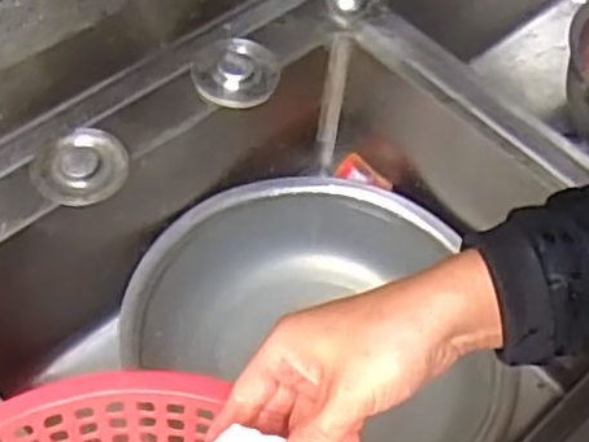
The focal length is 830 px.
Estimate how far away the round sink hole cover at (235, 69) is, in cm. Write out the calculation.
Opposite edges: (190, 73), (280, 73)
Actual size ≈ 8.9 cm
Size in the image = 280 − 190 = 90 px
Depth = focal length × actual size / size in the image = 830 × 8.9 / 90 = 82.1 cm
